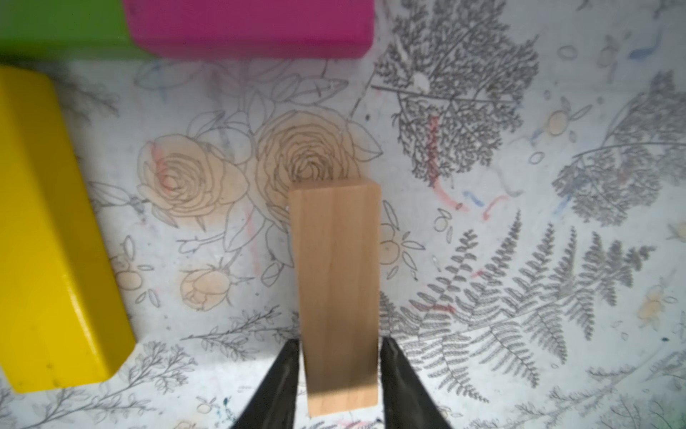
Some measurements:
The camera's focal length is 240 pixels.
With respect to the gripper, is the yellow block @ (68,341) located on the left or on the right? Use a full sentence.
With the gripper as reference, the yellow block @ (68,341) sits to the left.

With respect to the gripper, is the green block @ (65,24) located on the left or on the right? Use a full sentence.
With the gripper as reference, the green block @ (65,24) sits to the left.

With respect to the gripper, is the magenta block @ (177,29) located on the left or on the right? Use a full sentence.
With the gripper as reference, the magenta block @ (177,29) sits to the left.

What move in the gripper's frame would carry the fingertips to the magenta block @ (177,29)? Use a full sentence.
Move the gripper 4.0 cm left, 9.9 cm up and 0.7 cm forward.

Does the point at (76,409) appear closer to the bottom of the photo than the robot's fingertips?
Yes.

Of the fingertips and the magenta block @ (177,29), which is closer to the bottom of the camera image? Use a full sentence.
The fingertips are closer to the bottom edge than the magenta block @ (177,29).

